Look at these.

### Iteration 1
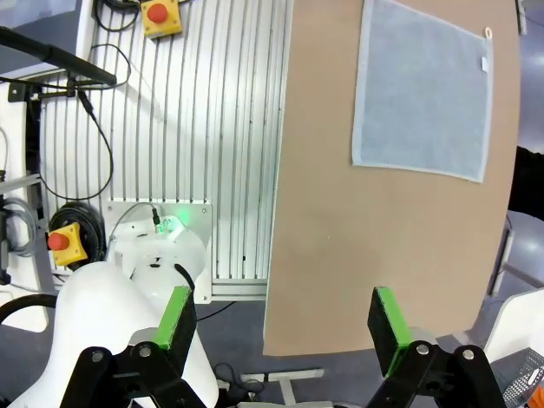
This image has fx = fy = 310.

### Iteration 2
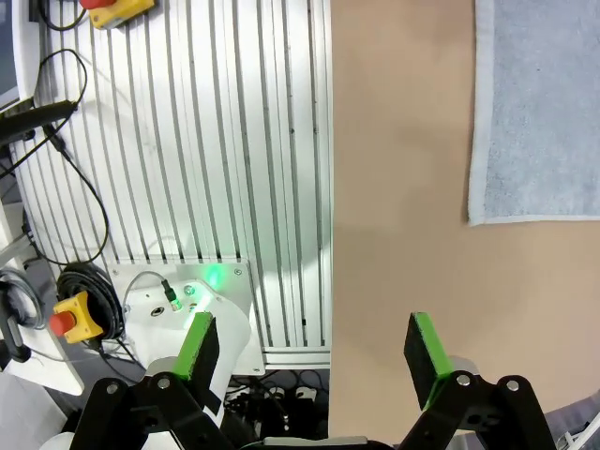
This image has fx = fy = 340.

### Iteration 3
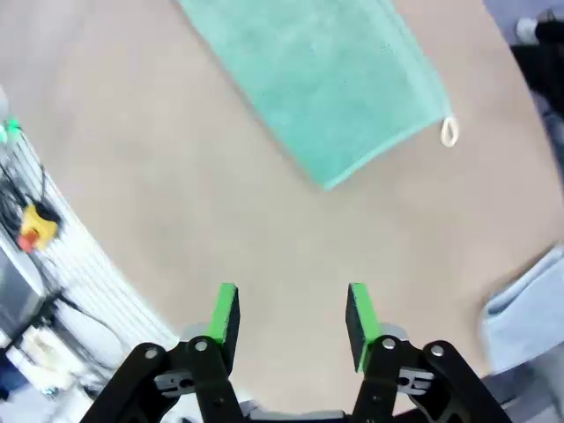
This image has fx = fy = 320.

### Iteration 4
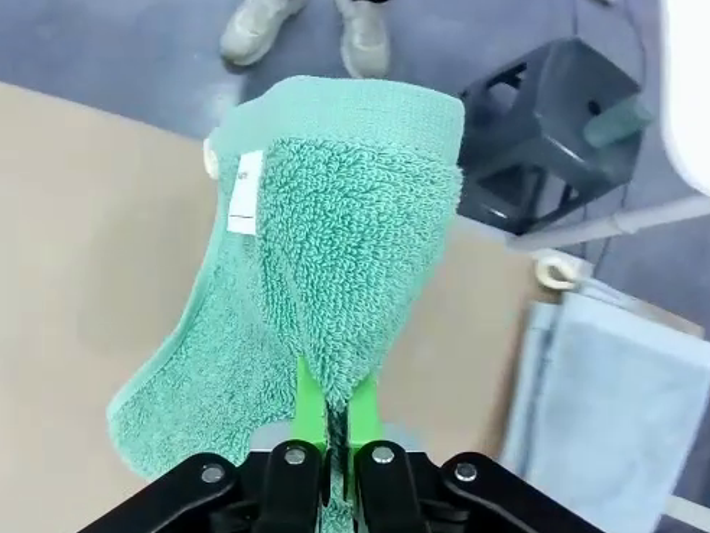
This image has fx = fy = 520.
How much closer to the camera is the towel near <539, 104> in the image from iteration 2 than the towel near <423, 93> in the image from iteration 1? 29.5 centimetres
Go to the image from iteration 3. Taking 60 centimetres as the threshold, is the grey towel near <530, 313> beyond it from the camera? nope
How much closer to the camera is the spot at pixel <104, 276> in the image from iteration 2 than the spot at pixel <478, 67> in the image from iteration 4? 85.2 centimetres
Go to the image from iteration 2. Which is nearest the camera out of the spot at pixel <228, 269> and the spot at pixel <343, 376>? the spot at pixel <343, 376>
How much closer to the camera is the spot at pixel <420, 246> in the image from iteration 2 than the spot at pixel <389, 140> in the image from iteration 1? 23.6 centimetres
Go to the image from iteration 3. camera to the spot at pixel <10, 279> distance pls 62.0 centimetres
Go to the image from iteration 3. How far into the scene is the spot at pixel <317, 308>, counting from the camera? 41.3 centimetres
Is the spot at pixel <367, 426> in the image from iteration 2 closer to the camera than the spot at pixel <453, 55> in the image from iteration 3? nope
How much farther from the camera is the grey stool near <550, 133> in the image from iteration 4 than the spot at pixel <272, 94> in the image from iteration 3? 59.5 centimetres
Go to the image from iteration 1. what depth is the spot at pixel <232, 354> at 162.0 centimetres
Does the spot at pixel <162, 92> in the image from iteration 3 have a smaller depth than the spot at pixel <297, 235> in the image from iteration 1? yep
